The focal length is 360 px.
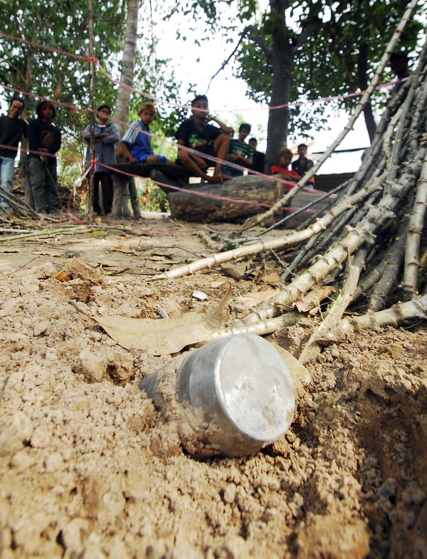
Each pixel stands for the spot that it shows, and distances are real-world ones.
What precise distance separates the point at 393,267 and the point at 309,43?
6.68 metres

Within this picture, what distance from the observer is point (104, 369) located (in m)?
1.24

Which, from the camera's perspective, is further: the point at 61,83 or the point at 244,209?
the point at 61,83

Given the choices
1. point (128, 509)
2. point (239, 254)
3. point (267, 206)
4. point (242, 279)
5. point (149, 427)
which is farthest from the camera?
point (267, 206)

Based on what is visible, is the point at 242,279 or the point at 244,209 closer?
the point at 242,279

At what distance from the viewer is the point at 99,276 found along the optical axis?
6.58 ft

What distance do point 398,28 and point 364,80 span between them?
3603 millimetres

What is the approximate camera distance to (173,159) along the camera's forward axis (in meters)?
20.8

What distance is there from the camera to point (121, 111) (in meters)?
6.92

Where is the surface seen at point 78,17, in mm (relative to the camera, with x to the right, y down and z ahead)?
(-3170, -6134, 8539)

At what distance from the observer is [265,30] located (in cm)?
607

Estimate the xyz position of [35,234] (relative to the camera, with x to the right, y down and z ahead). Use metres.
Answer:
(-1.65, -0.41, 3.38)

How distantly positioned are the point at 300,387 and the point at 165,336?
59 centimetres

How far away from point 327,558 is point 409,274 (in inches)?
58.1

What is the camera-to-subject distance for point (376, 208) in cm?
222

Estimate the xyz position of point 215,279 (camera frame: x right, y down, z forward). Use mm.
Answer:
(16, 1, 2477)

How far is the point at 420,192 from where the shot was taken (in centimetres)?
206

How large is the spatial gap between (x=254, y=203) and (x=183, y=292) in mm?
3216

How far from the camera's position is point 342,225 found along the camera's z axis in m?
2.47

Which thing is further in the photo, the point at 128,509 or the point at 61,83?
the point at 61,83

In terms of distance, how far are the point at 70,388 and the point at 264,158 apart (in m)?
6.13

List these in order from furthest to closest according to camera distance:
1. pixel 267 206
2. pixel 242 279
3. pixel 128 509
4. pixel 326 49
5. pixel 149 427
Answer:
pixel 326 49
pixel 267 206
pixel 242 279
pixel 149 427
pixel 128 509

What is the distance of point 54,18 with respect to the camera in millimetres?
8172
